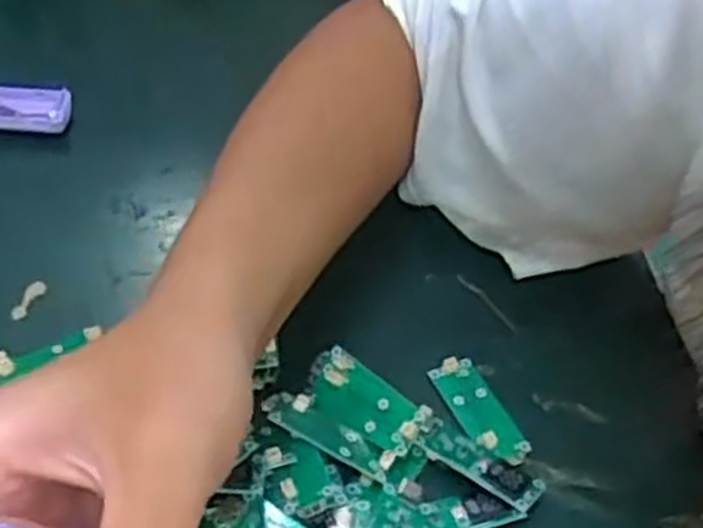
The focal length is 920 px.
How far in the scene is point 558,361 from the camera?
1.266 ft

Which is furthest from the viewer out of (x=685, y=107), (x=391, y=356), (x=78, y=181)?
(x=78, y=181)

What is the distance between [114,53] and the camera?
0.537 meters

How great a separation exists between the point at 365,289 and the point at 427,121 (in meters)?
0.077

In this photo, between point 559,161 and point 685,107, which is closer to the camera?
point 685,107

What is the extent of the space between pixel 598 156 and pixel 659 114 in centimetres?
3.0

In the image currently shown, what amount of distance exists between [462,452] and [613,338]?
9.7cm

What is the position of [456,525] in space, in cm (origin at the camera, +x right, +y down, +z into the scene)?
(3.7, 9.3, 32.2)

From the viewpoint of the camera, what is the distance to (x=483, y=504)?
0.329 metres

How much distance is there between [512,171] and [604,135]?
41mm

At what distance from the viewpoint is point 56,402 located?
0.199 metres

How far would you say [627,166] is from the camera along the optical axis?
0.336 metres

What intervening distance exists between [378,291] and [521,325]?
0.205 ft

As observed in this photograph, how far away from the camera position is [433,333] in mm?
393

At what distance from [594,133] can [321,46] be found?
11.5 cm

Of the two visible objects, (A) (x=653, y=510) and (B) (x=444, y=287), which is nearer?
(A) (x=653, y=510)

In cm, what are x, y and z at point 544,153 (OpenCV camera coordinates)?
(7.0, -4.0, 35.0)

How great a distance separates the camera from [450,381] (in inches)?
14.57

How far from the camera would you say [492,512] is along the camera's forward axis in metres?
0.327

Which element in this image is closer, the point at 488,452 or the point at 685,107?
the point at 685,107

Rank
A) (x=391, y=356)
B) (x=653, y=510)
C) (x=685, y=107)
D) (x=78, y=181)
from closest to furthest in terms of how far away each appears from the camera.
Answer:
1. (x=685, y=107)
2. (x=653, y=510)
3. (x=391, y=356)
4. (x=78, y=181)

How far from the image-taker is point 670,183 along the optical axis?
0.336 meters

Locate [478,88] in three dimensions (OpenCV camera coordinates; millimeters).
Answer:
(47, -65, 358)
